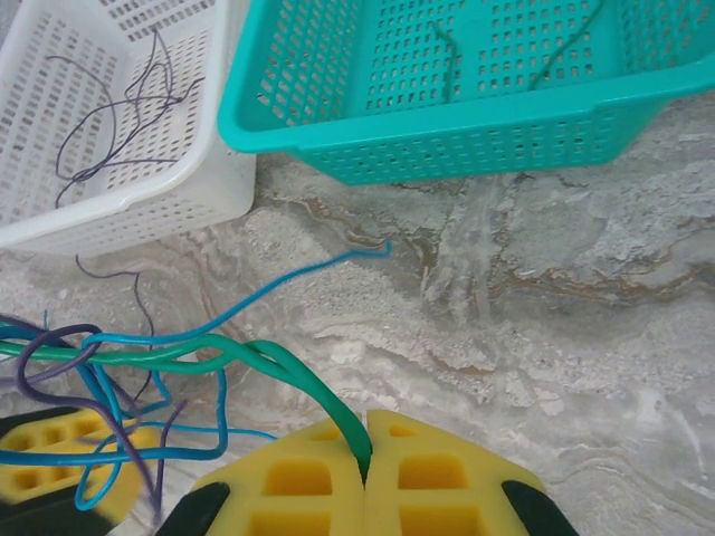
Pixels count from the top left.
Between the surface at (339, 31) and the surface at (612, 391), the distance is 0.327 m.
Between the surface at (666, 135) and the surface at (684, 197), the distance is 0.043 m.
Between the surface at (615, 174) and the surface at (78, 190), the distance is 0.465 m.
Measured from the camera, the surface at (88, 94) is 0.466 m away.
